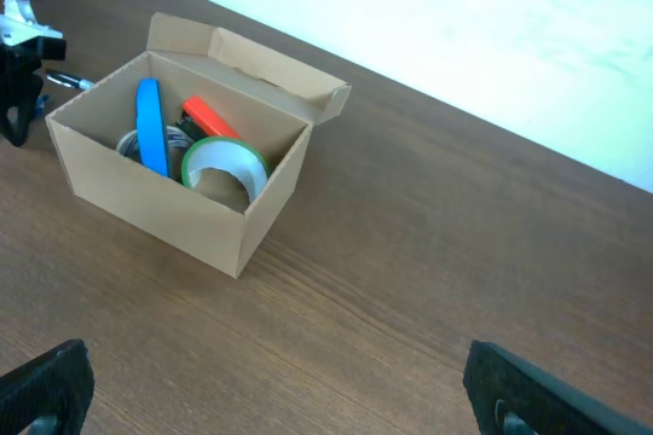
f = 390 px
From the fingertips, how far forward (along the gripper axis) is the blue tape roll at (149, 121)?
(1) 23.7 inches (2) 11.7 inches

2

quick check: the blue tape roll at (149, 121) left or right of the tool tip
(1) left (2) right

1

